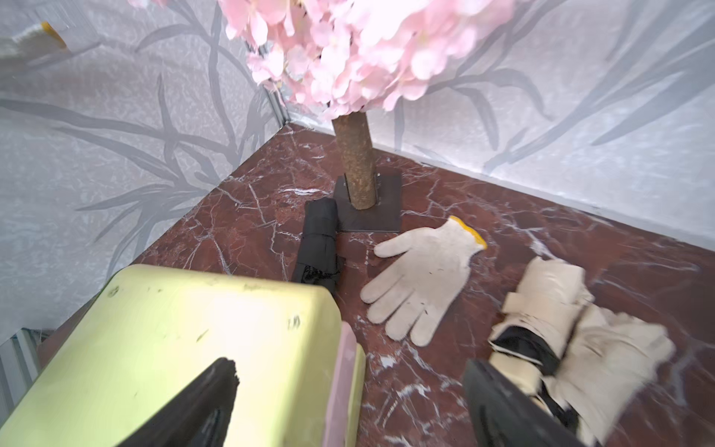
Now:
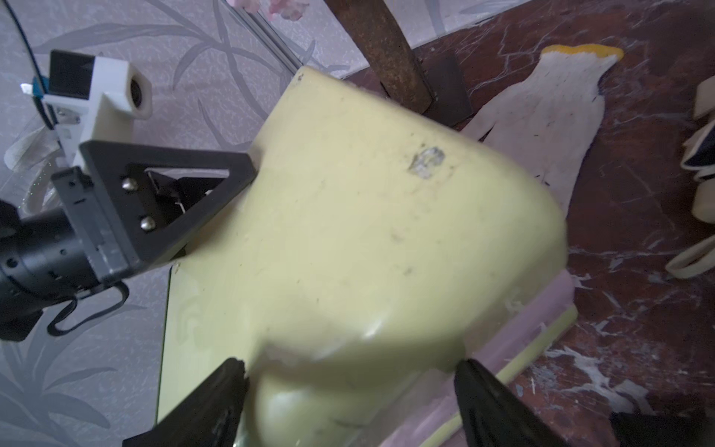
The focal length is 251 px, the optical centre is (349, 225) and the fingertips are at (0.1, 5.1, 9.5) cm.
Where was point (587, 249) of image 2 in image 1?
[433, 369]
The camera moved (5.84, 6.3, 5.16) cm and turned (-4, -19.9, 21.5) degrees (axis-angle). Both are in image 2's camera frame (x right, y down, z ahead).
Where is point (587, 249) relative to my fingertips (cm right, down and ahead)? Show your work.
Match in image 1: (433, 369)
Lens distortion: small, but non-square pixels can throw off triangulation
Depth ≈ 22.5 cm
Right of the camera ≈ 21.4 cm
Down from the camera ≈ 2.0 cm
From the fingertips = (right, down, depth) - fingertips = (21.4, 2.0, 22.5) - (0.1, 5.1, 9.5) = (21.3, -3.1, 13.0) cm
Between the fingers? no
